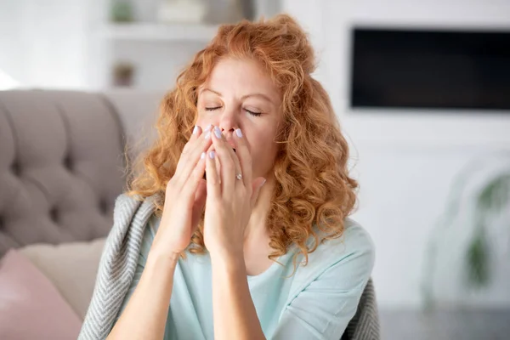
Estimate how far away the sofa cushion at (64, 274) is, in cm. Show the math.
Edge pixels: (19, 250), (102, 250)
Physical size: about 21.2 cm
Size in the image = 102 - 19 = 83 px
Focal length: about 690 px
Distance from the camera = focal length * physical size / size in the image = 690 * 21.2 / 83 = 176.2 cm
